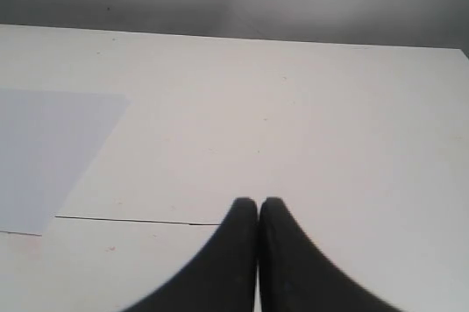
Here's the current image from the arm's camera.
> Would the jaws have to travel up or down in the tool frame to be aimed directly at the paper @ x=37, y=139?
down
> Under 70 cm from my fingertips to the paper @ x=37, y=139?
yes
